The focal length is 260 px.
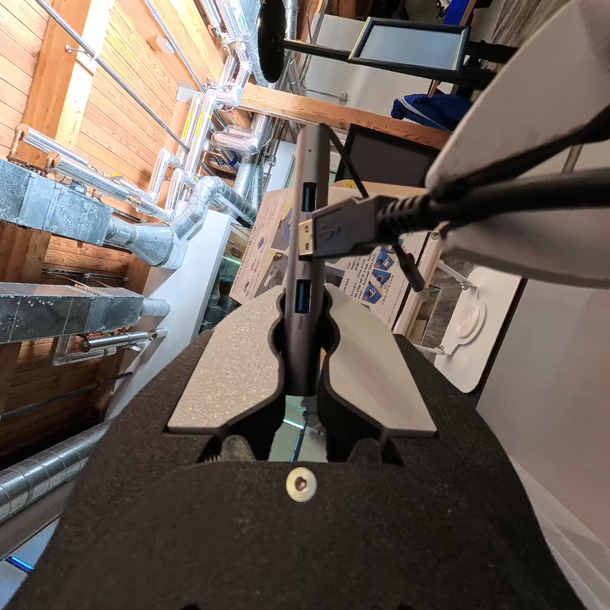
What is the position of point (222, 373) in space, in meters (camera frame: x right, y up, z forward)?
(-0.025, -0.021, 0.077)

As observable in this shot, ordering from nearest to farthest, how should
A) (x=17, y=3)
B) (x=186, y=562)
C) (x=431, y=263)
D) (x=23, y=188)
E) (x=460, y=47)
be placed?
(x=186, y=562), (x=431, y=263), (x=460, y=47), (x=23, y=188), (x=17, y=3)

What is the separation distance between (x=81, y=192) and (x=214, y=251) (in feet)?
4.083

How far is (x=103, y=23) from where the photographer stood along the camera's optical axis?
5.911 feet

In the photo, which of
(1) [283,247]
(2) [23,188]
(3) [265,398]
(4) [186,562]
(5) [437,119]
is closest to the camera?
(4) [186,562]

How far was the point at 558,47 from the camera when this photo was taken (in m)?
0.040

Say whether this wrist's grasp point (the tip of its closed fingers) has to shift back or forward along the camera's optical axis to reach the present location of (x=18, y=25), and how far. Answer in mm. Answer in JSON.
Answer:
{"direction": "forward", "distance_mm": 1516}

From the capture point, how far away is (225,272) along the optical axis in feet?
13.414

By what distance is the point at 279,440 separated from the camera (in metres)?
4.752

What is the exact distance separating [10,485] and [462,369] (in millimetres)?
3006

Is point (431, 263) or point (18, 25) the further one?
point (18, 25)

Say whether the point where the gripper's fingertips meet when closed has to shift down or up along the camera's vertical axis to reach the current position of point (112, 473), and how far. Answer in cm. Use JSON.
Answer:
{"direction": "down", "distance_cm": 4.4}

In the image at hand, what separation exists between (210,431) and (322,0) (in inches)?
257.36

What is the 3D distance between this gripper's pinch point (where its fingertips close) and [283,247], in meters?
0.403

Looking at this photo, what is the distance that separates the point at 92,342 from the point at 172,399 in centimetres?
264.9

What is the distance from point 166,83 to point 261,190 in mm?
1468

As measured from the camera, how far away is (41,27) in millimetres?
1756

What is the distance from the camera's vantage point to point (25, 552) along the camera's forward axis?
6.910 feet

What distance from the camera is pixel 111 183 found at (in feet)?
6.157

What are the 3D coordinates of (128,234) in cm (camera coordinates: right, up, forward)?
(-152.3, 60.6, 221.3)

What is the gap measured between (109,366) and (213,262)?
182.0 cm

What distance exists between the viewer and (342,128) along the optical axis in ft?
8.937

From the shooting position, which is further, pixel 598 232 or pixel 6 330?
pixel 6 330

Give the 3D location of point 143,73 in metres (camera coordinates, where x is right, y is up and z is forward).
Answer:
(-1.567, 2.241, 2.478)

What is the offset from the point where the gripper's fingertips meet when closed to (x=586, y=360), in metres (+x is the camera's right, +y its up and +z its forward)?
(0.270, -0.062, 0.101)

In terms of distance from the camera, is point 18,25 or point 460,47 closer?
point 460,47

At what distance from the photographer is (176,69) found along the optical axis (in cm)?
265.8
